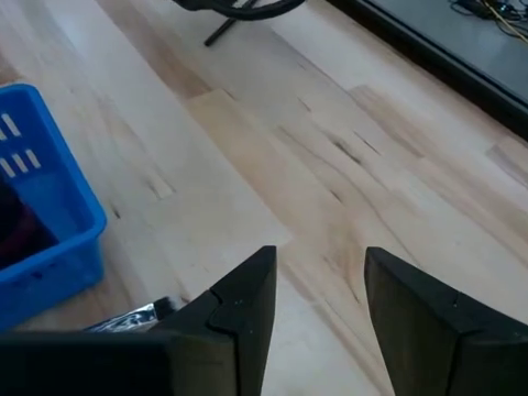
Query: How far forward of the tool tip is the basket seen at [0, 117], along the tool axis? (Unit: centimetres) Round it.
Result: 10 cm
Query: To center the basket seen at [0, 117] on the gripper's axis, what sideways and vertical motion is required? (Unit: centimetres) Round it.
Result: 17 cm to the left, 3 cm up
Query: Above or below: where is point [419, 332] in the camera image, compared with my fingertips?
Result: below
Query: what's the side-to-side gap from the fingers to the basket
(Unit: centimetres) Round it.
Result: 17 cm to the left
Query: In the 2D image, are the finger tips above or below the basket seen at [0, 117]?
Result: below
